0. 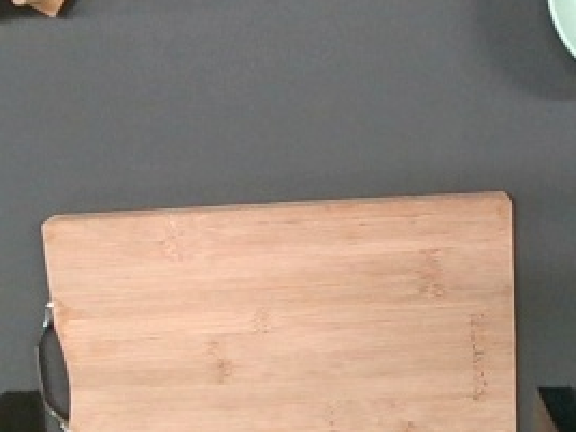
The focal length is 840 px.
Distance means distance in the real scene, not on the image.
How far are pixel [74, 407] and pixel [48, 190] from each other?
0.163 m or so.
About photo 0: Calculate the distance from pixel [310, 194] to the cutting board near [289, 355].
Around 0.119 m.
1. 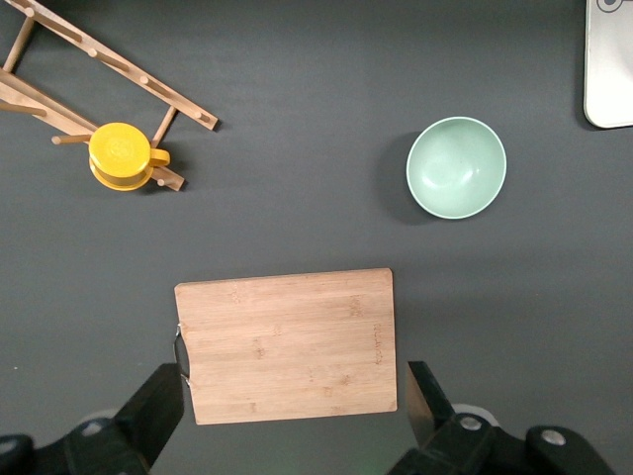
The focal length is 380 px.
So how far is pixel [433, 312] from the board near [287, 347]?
Just about 0.236 m.
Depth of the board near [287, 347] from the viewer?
I'd estimate 0.601 m.
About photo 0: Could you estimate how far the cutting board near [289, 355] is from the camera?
About 0.619 m from the camera.
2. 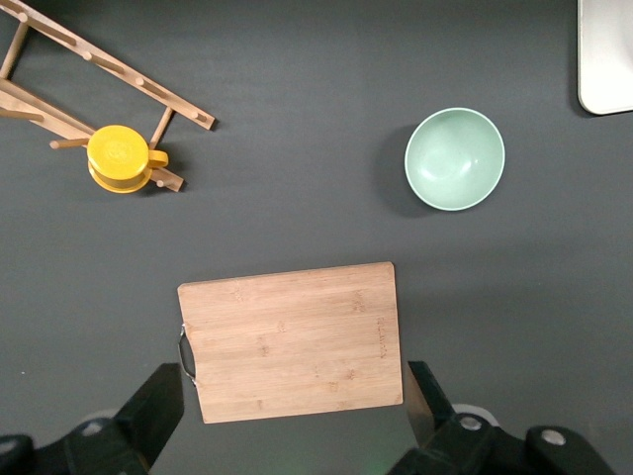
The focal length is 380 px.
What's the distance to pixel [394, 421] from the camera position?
0.645 m from the camera.
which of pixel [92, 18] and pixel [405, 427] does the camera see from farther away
The more distant is pixel [405, 427].
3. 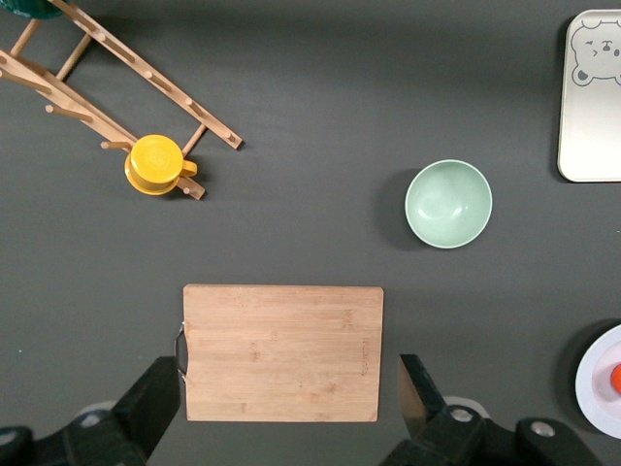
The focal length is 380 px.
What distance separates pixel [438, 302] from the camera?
0.646 m.
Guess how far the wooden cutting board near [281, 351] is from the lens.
0.635 m.
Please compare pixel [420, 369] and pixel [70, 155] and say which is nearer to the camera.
Pixel [420, 369] is nearer the lens.
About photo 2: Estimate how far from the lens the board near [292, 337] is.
0.601 m.
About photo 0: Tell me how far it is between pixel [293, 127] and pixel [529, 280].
0.204 m or so.
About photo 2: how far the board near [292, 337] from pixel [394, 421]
About 0.233 m apart.
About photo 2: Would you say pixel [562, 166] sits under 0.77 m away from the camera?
Yes.
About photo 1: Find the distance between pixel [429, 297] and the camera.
The camera is 0.601 m from pixel [429, 297].
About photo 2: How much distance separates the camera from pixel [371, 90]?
0.544 m, roughly.
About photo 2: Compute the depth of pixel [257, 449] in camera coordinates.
0.653 m, roughly.
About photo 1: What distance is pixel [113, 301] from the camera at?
That's 0.598 m.
